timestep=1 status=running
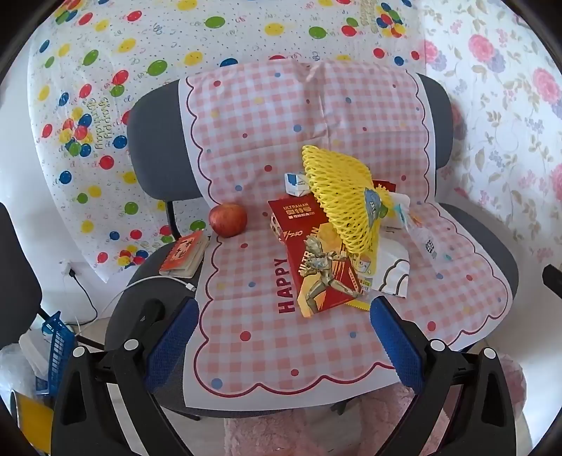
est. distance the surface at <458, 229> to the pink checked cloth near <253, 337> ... 19 inches.
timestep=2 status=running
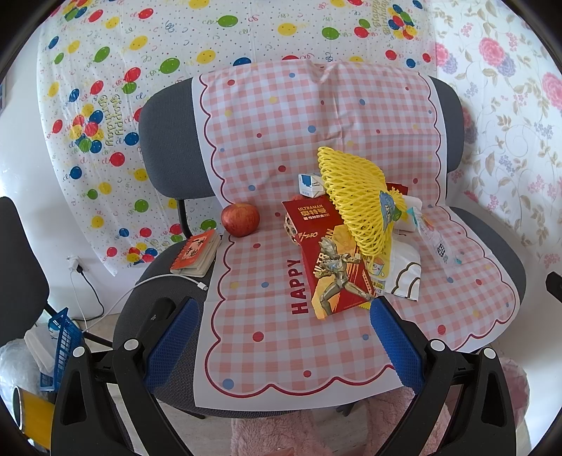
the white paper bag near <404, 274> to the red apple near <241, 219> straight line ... 13 inches.
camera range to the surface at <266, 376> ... 9 inches.
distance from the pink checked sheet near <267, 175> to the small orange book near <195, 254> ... 8 inches.
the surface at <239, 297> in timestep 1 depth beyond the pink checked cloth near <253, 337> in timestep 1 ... 2 inches.
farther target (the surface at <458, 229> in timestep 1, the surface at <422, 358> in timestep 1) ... The surface at <458, 229> in timestep 1.
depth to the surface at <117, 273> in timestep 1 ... 26 inches.
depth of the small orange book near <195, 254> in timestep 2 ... 15 inches.
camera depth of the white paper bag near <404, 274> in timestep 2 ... 12 inches.
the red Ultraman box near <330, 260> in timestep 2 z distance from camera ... 11 inches.
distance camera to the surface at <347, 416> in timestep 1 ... 19 inches.
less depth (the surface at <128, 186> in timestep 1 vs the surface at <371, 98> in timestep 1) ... The surface at <371, 98> in timestep 1.
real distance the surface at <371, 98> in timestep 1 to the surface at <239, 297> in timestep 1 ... 19 inches.
